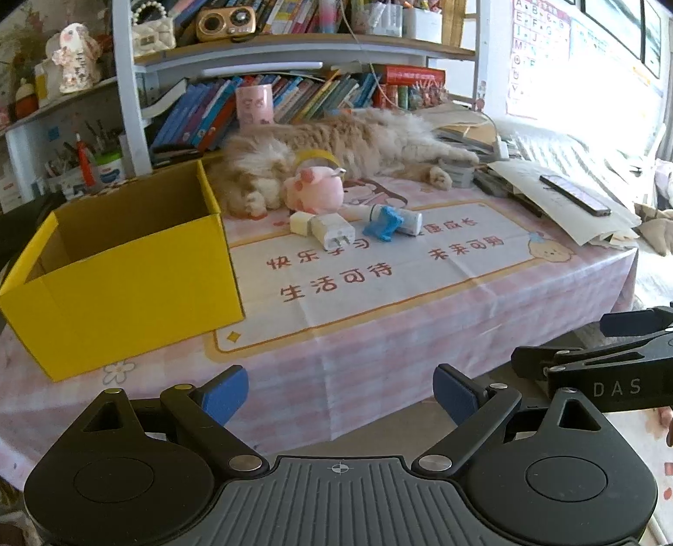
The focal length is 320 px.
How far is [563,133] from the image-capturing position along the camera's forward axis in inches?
46.57

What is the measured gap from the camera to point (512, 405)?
0.076m

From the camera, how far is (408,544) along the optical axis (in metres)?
0.036

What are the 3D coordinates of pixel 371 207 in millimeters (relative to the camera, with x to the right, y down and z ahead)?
(51, -95, 463)

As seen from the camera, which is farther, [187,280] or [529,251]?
[529,251]

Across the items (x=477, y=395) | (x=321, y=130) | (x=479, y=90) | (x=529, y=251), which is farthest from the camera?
(x=479, y=90)

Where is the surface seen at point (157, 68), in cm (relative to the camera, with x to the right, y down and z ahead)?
(-46.3, -53.6, 61.7)

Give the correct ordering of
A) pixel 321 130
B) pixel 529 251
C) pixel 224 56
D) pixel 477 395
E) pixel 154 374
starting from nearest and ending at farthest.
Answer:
pixel 477 395
pixel 154 374
pixel 529 251
pixel 321 130
pixel 224 56

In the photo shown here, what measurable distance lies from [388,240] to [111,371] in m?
0.373

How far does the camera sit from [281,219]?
0.496 m

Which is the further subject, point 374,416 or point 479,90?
point 479,90

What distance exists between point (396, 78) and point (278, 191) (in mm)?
596

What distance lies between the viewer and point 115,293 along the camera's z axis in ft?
0.750

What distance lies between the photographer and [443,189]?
1.992 feet

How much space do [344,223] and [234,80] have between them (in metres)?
0.560

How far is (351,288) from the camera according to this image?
1.163 ft

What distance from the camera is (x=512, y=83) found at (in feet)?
3.706

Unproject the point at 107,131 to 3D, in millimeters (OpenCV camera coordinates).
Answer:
(-681, -432, 714)

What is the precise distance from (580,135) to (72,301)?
207.3 cm

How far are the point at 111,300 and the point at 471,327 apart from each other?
37.0cm

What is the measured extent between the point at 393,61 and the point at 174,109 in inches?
27.85

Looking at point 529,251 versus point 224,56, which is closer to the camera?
point 529,251

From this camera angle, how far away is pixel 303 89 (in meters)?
0.751
